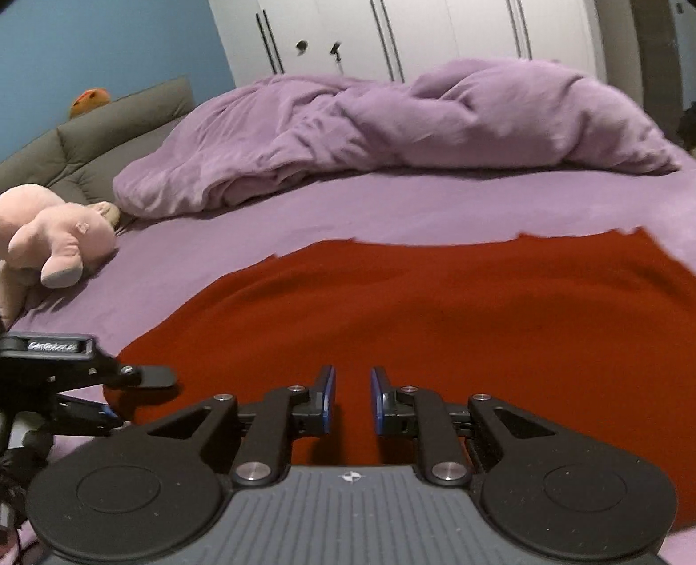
From this vantage point, how far off is the spot at pixel (583, 91)? Roughly is fine. Reply in plain English.
=> Roughly 34 centimeters.
Give me the range from the camera to the spot at pixel (372, 275). Roughly is fine. Reply in plain English.
=> Somewhere near 28 centimeters.
How much farther from the camera is the spot at pixel (163, 62) than the spot at pixel (274, 237)? Roughly is fine. Reply in plain English.
=> Close to 111 centimeters.
The spot at pixel (541, 114) or the spot at pixel (239, 177), farther from camera? Reply in plain English.
=> The spot at pixel (239, 177) is farther.
I want to know how far the spot at pixel (500, 54) is from the camera. Roughly is fine. Reply in plain English.
=> 141 centimeters or so.
